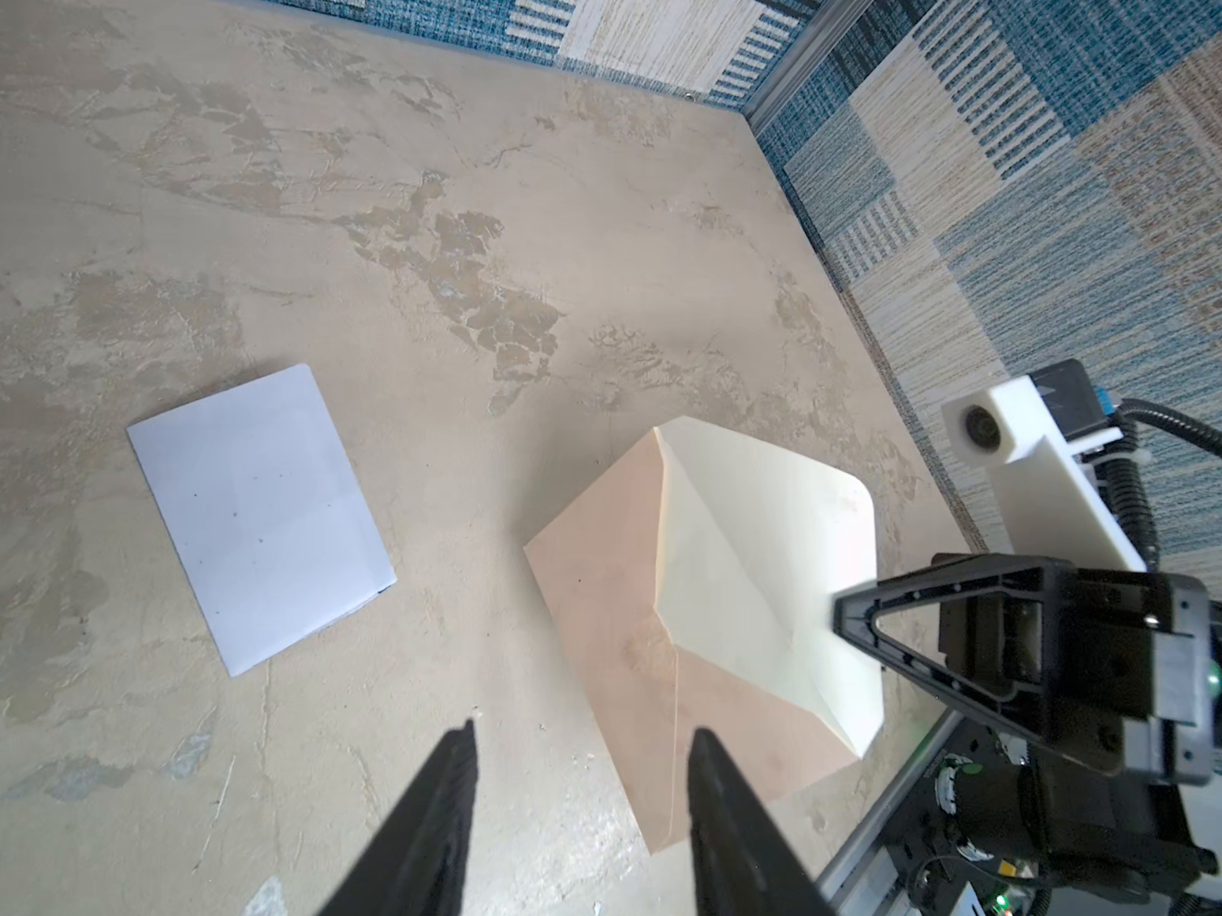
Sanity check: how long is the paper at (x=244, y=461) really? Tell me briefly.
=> Maybe 5.0 inches.
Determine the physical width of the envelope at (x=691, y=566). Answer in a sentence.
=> It measures about 6.0 inches.
